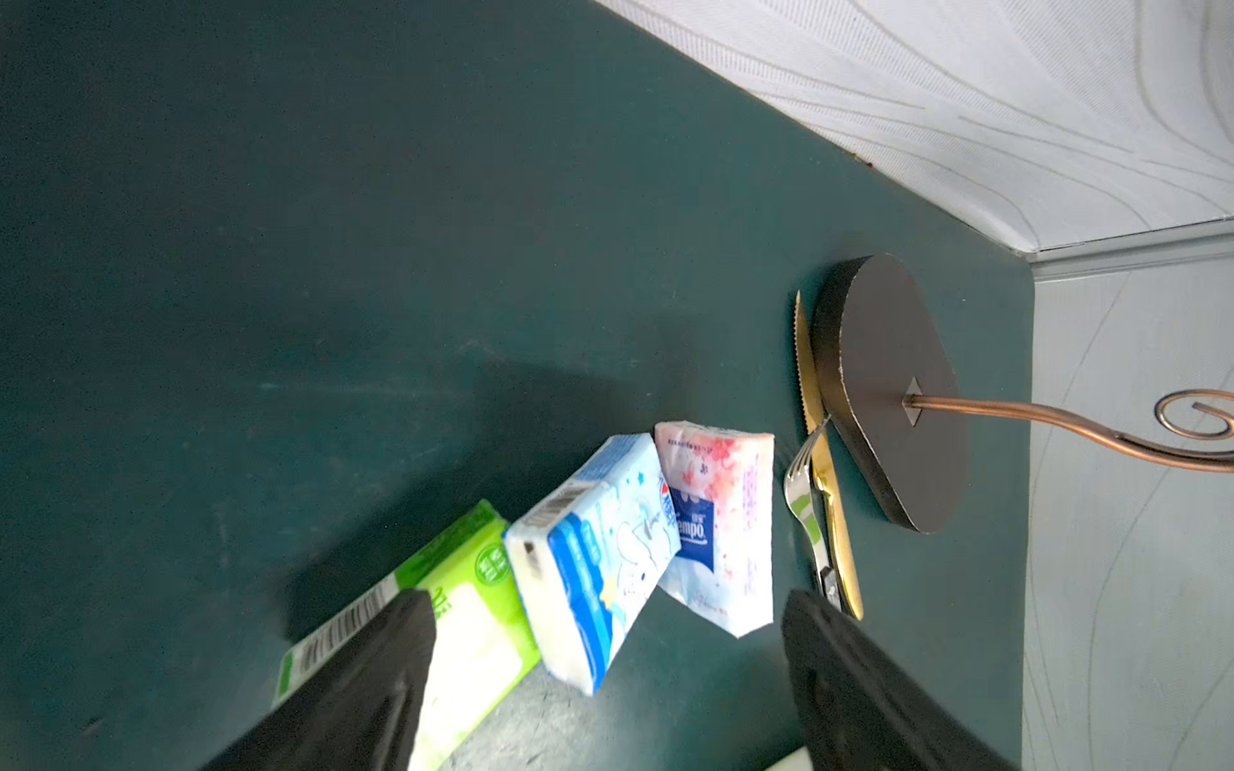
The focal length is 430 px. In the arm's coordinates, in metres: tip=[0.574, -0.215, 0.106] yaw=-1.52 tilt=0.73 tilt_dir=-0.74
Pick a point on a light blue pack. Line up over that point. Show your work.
Light blue pack: at (594, 555)
Going straight down, the gripper lands at: (542, 560)
Error right in the image ≈ 0.019 m
Error up in the image ≈ -0.002 m
Image right, in the arm's axes = (cos(yaw), sin(yaw)) = (cos(-1.52), sin(-1.52)) = (0.051, -0.999)
Image up, in the arm's axes = (-sin(yaw), cos(yaw)) = (0.999, 0.051)
Move = error right * image right + error up * image up = 0.019 * (0.051, -0.999) + (-0.002) * (0.999, 0.051) = (-0.001, -0.019) m
New position = tip + move = (0.574, -0.215) + (-0.001, -0.019) = (0.573, -0.234) m
Distance to move = sqrt((-0.001)^2 + (-0.019)^2) = 0.019 m
Lined up before the move (within 0.02 m)? 0.019 < 0.02, so yes
